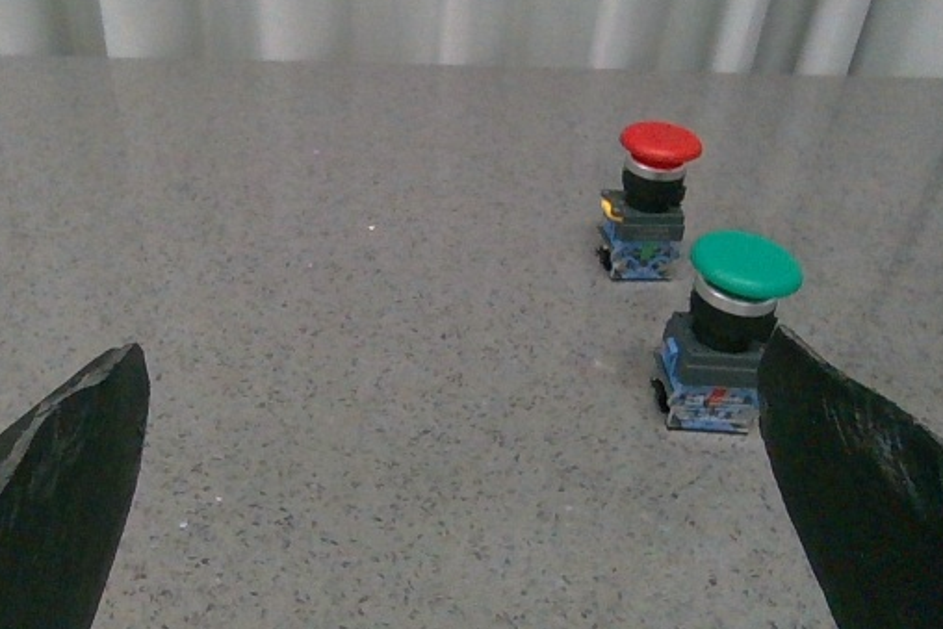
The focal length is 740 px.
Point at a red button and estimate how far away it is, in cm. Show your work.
Location: (663, 147)
Edges: (621, 135), (700, 155)
Size in the image = √((700 - 621)² + (155 - 135)²) = 81 px
Physical size ≈ 3.6 cm
Depth = focal length × physical size / size in the image = 740 × 3.6 / 81 = 32.9 cm
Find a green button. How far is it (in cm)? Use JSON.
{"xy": [750, 268], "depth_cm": 25.4}
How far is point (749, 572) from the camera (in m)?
0.235
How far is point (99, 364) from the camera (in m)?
0.089
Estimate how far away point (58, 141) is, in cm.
50.4
